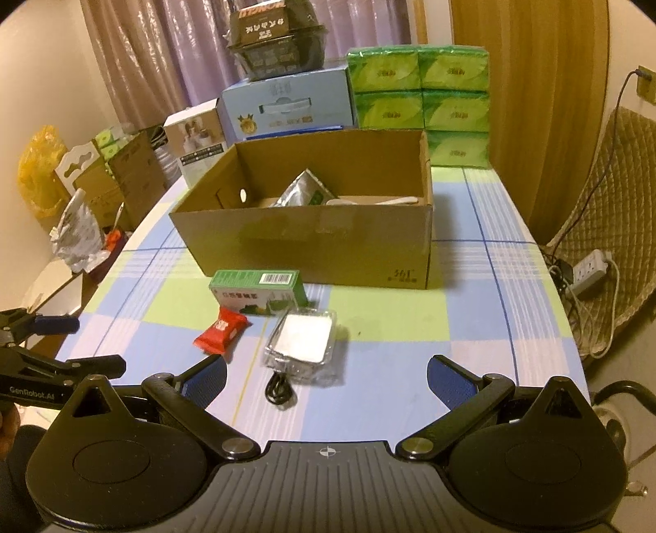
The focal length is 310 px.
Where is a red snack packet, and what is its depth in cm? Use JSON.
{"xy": [221, 336], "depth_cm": 34.6}
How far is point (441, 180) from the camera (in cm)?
54.3
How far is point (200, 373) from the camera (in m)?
0.101
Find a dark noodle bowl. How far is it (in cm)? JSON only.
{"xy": [278, 43], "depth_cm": 44.8}
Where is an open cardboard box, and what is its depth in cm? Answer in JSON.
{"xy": [311, 242], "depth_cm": 35.5}
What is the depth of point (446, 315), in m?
0.346
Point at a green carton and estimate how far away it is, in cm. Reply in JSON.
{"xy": [258, 289], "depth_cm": 35.2}
